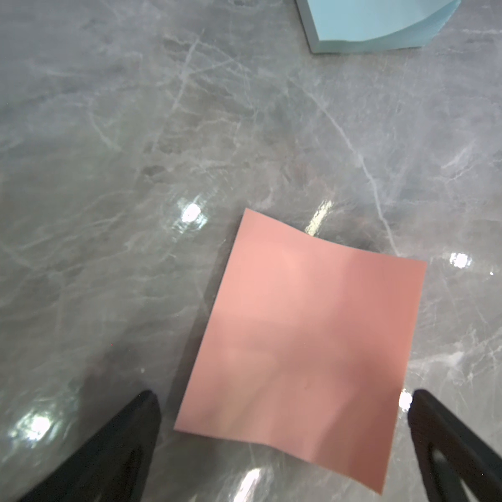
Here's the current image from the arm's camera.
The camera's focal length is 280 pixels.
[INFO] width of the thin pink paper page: 78 millimeters.
